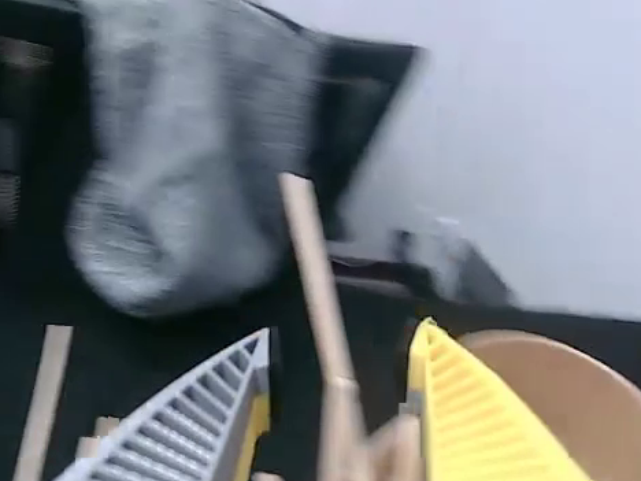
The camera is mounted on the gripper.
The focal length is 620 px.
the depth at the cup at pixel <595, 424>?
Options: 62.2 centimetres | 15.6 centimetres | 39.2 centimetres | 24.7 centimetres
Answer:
24.7 centimetres
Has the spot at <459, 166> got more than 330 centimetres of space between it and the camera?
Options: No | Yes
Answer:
No
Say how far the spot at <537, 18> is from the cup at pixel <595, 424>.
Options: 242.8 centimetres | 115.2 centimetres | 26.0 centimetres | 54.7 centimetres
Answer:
115.2 centimetres
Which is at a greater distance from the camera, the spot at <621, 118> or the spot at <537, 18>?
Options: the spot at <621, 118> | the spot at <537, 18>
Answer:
the spot at <537, 18>
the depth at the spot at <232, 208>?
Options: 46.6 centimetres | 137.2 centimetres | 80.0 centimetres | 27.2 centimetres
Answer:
46.6 centimetres
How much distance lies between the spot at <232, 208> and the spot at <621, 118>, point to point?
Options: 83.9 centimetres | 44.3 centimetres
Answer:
83.9 centimetres
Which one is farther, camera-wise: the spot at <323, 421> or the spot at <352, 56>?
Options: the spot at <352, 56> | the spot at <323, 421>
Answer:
the spot at <352, 56>
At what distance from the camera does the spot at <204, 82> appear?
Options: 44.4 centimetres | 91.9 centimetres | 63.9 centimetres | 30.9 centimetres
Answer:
44.4 centimetres
